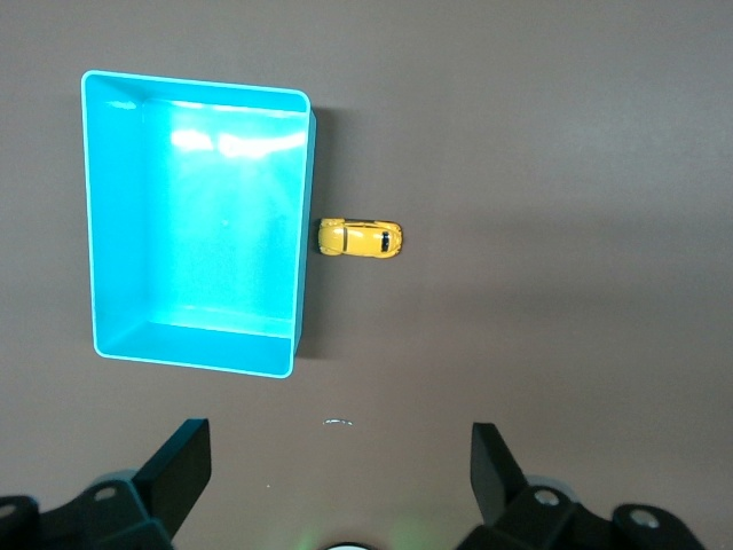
How far does the camera sit from the car at (361,238)?

Roughly 552mm.

When you look at this photo, can you tell me which of the two, the bin at (306,205) or pixel (608,505), is positioned farther away from the camera that took it?

The more distant is pixel (608,505).

The car at (361,238) and the bin at (306,205): distance?

My estimate is 79mm.

What's the camera's distance to pixel (552,519)?

Somewhere near 98mm.

Where along the depth axis is pixel (466,214), counting from the camera?

572mm from the camera.

